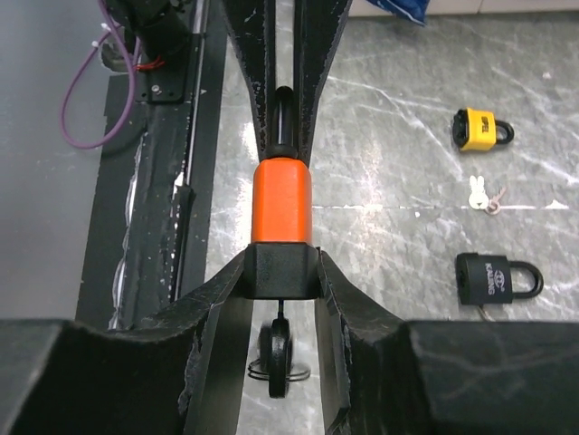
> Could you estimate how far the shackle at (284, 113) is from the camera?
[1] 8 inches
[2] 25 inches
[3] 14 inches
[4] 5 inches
4
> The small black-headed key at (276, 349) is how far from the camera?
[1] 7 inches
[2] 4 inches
2
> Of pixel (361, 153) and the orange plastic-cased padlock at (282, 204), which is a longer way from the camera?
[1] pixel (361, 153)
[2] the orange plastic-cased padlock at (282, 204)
1
